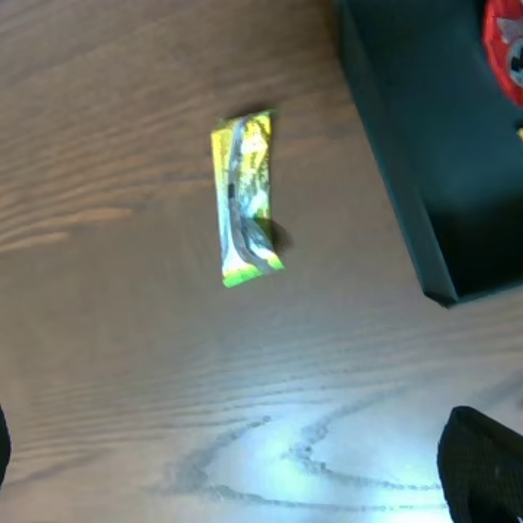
Operator: If you ran np.flipud on the photo, which side would the box near (493, 238) appear on, left or right?
Robot: right
Operator: If this image were split down the middle into two tiles, which tile would hold the part of the box near (493, 238), right or left?
Robot: right
